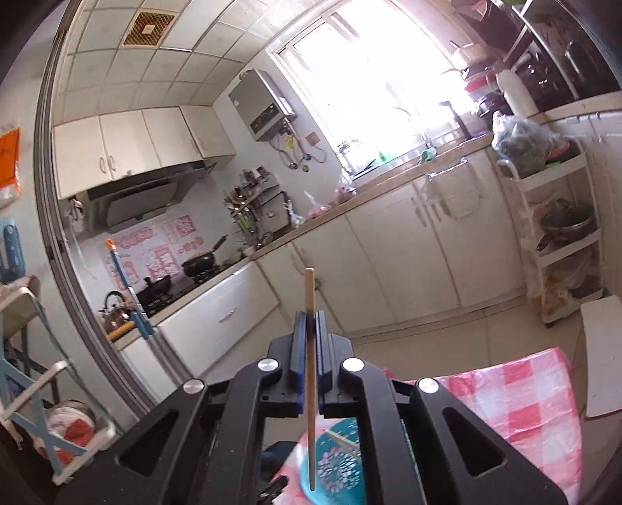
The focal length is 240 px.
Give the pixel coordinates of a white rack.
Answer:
(560, 233)

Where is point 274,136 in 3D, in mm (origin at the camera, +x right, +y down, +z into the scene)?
(-281, -958, 1670)

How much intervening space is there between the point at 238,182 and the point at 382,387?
215.9 centimetres

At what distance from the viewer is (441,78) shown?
1.023 m

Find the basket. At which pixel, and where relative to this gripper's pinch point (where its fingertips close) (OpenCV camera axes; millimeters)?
[338,462], offset (33, 208, 80)

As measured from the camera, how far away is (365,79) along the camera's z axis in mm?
1283

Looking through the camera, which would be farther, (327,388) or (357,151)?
(357,151)

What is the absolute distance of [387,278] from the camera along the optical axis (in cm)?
115.8

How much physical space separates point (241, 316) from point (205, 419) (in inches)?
53.15

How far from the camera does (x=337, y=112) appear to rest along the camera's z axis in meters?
1.480

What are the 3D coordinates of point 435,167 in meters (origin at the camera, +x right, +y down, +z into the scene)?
(0.510, -0.382, 0.834)

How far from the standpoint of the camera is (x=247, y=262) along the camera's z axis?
1.524m

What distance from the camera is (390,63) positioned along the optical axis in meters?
1.143

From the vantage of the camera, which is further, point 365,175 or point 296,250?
point 365,175

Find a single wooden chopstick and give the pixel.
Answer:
[310, 373]

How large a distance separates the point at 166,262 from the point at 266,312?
0.883m

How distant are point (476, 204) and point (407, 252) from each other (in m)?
0.411

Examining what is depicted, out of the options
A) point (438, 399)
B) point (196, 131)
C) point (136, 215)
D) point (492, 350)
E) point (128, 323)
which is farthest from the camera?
point (196, 131)

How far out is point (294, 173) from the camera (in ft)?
5.740

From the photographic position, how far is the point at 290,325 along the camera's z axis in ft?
5.359
